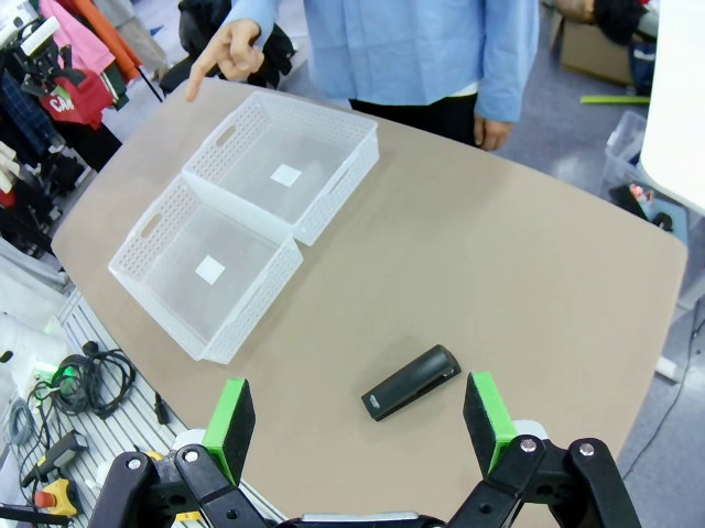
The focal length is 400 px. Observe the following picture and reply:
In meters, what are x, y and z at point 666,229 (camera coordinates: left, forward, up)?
(-0.889, 0.884, 0.123)

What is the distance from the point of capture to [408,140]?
644 mm

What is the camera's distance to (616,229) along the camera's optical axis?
1.586 feet

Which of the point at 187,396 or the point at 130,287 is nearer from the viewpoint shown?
the point at 187,396

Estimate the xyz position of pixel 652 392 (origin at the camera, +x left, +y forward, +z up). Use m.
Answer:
(-1.073, 1.104, -0.428)

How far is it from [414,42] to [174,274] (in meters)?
0.556

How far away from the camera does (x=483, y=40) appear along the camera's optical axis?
22.09 inches

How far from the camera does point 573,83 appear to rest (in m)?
1.799

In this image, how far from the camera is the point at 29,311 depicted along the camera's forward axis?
61.37 inches

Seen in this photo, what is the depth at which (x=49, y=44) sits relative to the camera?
479mm

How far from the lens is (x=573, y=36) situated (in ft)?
5.276

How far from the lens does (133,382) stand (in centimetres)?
74.0

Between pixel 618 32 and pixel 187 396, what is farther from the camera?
pixel 618 32

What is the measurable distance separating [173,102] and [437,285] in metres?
0.851

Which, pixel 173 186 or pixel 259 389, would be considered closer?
pixel 259 389

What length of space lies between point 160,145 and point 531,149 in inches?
61.23

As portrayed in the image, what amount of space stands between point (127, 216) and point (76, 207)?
0.818 feet

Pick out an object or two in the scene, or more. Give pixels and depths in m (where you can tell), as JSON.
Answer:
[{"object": "stapler", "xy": [411, 382], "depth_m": 0.424}, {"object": "baskets", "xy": [236, 221]}]
